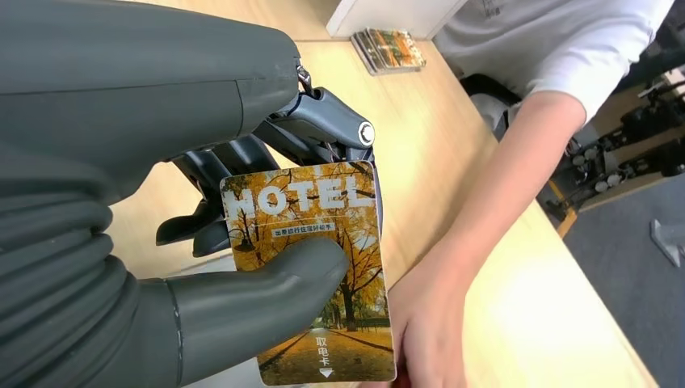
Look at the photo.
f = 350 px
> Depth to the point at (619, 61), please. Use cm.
about 39.9 centimetres
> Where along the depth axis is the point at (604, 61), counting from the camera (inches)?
about 15.7 inches
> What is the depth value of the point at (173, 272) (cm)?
about 21.1 centimetres
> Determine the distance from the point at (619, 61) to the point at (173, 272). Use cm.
about 50.5 centimetres
